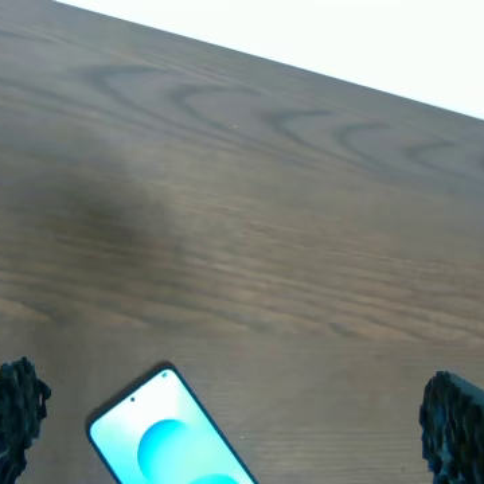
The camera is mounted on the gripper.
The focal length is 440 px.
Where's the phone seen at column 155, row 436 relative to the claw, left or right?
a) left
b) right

a) left

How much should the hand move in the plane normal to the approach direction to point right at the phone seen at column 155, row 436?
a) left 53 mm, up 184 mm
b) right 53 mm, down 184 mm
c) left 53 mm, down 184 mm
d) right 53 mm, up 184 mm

c) left 53 mm, down 184 mm

